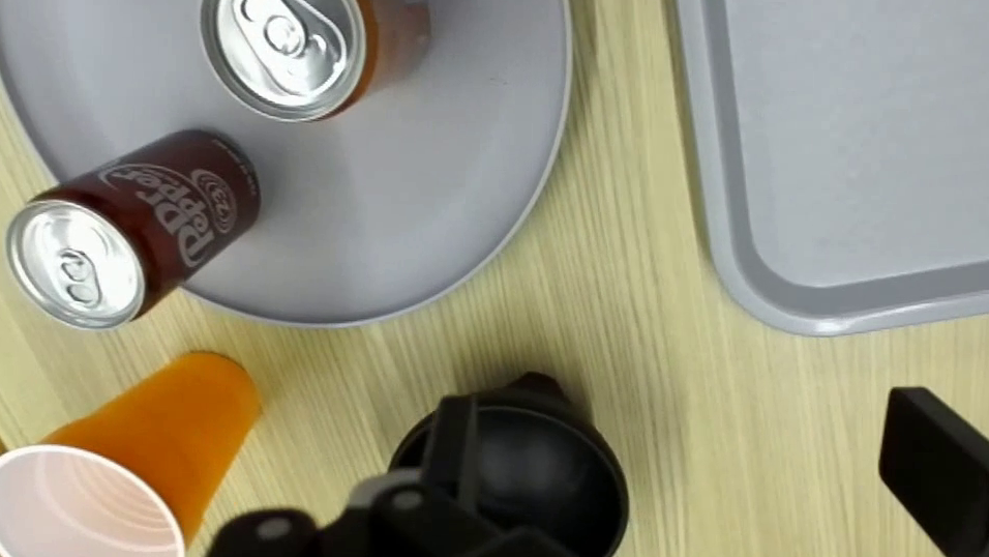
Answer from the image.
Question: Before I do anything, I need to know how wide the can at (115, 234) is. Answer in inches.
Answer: Approx. 2.2 inches.

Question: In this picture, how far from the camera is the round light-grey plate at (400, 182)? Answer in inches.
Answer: Approx. 14.4 inches.

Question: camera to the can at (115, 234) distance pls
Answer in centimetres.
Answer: Approx. 27.7 centimetres.

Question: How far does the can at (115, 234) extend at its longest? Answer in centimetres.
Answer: Approx. 11.0 centimetres.

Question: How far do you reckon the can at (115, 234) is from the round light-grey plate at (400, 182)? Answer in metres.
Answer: Approx. 0.131 metres.

